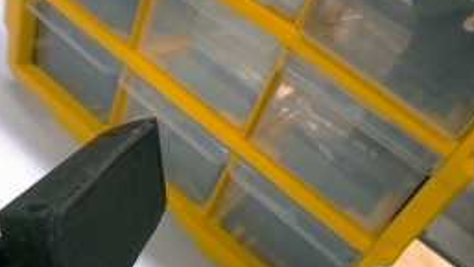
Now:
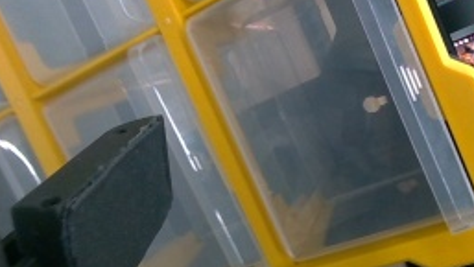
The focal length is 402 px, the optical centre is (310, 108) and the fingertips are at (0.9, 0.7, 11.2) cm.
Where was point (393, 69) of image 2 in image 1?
out of view
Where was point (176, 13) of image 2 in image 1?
[292, 33]
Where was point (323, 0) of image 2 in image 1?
out of view
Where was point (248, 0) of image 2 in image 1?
[327, 1]
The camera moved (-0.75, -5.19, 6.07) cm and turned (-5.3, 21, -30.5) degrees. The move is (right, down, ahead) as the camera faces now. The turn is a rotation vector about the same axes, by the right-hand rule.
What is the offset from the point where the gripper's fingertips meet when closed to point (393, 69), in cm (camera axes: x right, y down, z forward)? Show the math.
Match in image 1: out of view, so can't triangulate
Estimated depth ~ 14.2 cm
Right of the camera = (x - centre x) * depth / focal length = (393 - 310) * 14.2 / 402 = 2.9 cm
Down from the camera = (y - centre y) * depth / focal length = (69 - 108) * 14.2 / 402 = -1.4 cm
Offset = (right, down, depth) - fingertips = (2.9, -1.4, 14.2) - (0.9, 0.7, 11.2) = (2.0, -2.1, 3.0) cm
Between the fingers? no
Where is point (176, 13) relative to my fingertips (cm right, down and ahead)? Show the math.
Match in image 1: (292, 33)
Lens distortion: small
Corrected for the turn = (292, 33) rotated by (5.3, -21, 30.5) degrees = (197, -51)
Shift in y = -51 - 13 = -64 px
Pixels from centre = -51 - 108 = -159 px
Depth = (focal length * move down - pixels from centre * move ahead) / shift = (402 * (-5.19) - (-159) * 6.07) / (-64) = (-2086.38 - (-965.13)) / (-64) = -1121.25 / (-64) = 17.5 cm
Right of the camera = (x - centre x) * depth / focal length = (176 - 310) * 17.5 / 402 = -5.8 cm
Down from the camera = (y - centre y) * depth / focal length = (13 - 108) * 17.5 / 402 = -4.1 cm
Offset = (right, down, depth) - fingertips = (-5.8, -4.1, 17.5) - (0.9, 0.7, 11.2) = (-6.7, -4.8, 6.3) cm
Between the fingers? no
